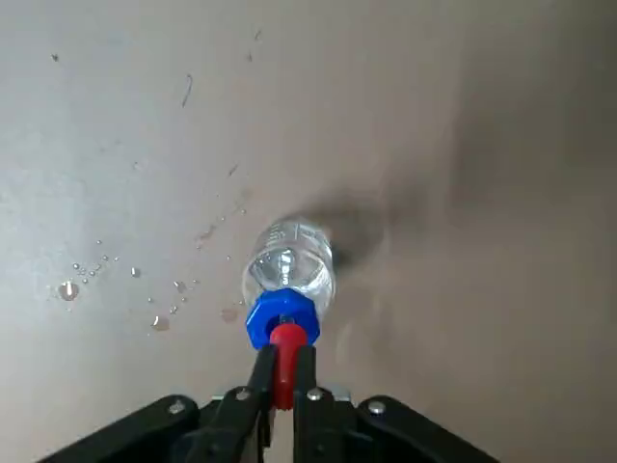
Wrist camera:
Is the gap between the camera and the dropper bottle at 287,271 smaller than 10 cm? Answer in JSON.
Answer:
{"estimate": false}
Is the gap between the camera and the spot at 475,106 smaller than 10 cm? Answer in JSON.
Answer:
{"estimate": false}
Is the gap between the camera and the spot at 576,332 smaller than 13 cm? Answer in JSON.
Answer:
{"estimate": false}
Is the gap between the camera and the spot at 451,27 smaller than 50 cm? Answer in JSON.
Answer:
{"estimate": true}
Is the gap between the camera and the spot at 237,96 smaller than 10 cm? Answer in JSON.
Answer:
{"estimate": false}
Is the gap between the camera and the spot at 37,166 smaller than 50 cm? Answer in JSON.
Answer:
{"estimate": true}
